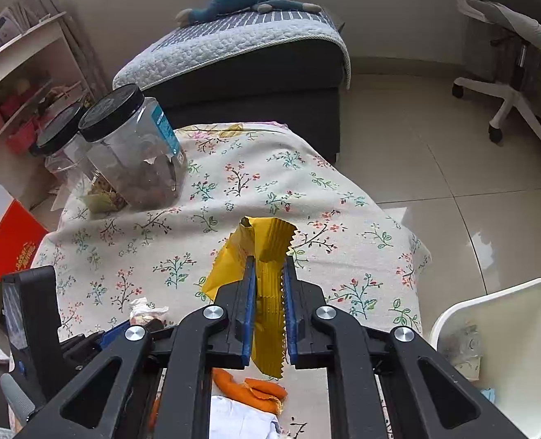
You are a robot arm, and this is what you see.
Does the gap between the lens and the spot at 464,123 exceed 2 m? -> no
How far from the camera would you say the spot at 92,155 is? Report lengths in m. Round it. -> 0.25
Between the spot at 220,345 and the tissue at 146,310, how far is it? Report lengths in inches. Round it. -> 8
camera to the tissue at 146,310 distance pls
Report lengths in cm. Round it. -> 22
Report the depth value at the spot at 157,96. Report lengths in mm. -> 500
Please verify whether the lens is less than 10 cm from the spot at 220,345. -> yes
